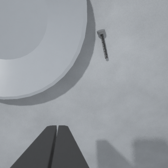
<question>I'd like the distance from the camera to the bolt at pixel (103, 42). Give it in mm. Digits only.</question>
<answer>164</answer>
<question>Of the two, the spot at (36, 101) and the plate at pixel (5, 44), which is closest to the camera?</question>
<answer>plate at pixel (5, 44)</answer>
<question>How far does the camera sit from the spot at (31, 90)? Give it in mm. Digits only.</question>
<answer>165</answer>
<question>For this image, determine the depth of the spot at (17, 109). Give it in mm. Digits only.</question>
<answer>201</answer>
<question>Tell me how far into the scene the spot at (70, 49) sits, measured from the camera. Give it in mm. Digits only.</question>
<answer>151</answer>
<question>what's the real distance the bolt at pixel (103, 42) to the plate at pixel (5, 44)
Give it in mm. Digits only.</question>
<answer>89</answer>
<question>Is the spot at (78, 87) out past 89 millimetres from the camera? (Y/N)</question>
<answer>Y</answer>
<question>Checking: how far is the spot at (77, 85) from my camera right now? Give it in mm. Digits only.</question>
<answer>189</answer>
